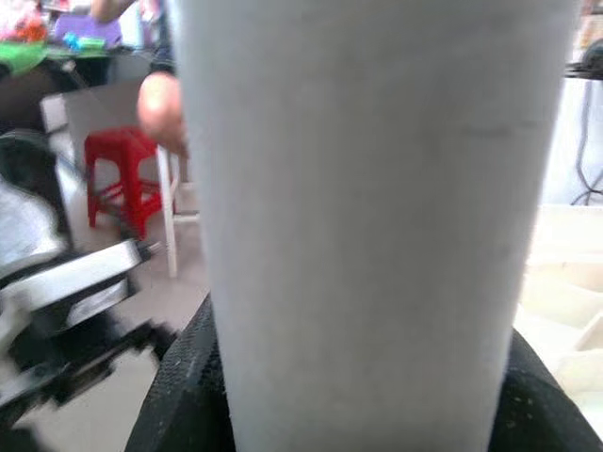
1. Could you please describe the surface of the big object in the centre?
It is mostly plain and matte, with a few faint darker smudges.
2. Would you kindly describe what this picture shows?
A large pale grey, tapered object fills the middle of the view between dark gripper fingers, with a red stool, part of a person and blurry equipment in the room behind it.
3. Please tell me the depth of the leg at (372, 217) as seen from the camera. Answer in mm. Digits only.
52
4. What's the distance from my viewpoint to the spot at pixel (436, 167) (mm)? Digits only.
50
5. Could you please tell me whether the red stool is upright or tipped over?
Upright
